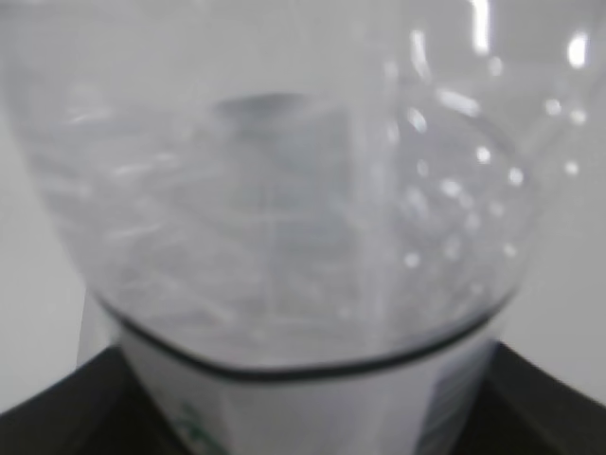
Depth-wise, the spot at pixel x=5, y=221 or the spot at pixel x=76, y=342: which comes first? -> It's the spot at pixel x=5, y=221.
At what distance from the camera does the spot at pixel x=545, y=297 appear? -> The camera is 32.2cm from the spot at pixel x=545, y=297.
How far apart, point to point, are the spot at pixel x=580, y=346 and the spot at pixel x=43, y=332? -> 38.7cm or so.
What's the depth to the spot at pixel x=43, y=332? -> Estimated at 35.7cm.
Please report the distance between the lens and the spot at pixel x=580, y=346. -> 31.4cm, roughly.
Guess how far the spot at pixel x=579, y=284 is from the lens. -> The camera is 32.6cm from the spot at pixel x=579, y=284.
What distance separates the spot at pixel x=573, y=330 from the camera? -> I'd say 31.7cm.
